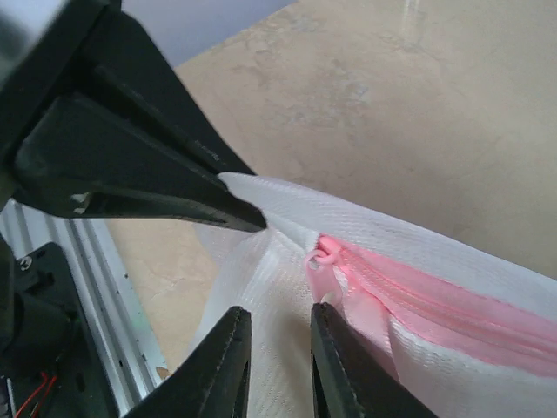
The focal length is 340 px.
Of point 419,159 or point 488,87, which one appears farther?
point 488,87

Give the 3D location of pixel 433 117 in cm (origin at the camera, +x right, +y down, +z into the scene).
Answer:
(16.8, -9.6, 36.6)

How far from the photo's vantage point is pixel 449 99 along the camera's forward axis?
0.374m

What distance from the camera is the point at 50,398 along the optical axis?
11.06 inches

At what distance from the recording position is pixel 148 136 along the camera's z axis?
94 millimetres

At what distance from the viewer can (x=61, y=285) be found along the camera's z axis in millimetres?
333

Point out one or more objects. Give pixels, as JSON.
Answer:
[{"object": "pink zipper band", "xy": [435, 300]}]

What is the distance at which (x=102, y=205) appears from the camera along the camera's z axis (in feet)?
0.409

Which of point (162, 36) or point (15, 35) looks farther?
point (162, 36)

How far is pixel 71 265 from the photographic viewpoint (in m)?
0.348

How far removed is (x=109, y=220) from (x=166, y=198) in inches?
12.22

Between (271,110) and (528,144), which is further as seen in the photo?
(271,110)

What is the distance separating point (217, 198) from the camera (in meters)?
0.109

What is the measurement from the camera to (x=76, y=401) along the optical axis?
0.906 feet

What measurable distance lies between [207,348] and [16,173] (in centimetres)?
6.1

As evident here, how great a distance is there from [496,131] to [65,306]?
45.7cm

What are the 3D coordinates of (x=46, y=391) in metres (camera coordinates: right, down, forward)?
(-0.195, 0.155, 0.283)

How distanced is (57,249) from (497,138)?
46.9cm
